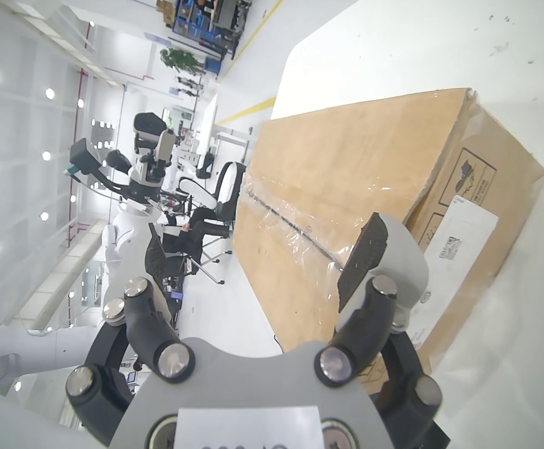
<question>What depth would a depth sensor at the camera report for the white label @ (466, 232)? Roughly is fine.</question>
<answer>Its depth is about 14cm.</answer>
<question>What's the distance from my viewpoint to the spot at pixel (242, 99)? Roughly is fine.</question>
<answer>318cm.</answer>
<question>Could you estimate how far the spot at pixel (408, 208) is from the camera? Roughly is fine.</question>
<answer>The depth is 12cm.</answer>
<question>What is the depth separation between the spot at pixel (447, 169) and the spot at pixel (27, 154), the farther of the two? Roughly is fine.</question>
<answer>389cm farther.</answer>
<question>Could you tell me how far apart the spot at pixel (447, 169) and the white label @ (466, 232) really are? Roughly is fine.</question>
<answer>6cm</answer>
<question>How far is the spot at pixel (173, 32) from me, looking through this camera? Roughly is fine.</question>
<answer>Looks like 391cm.</answer>
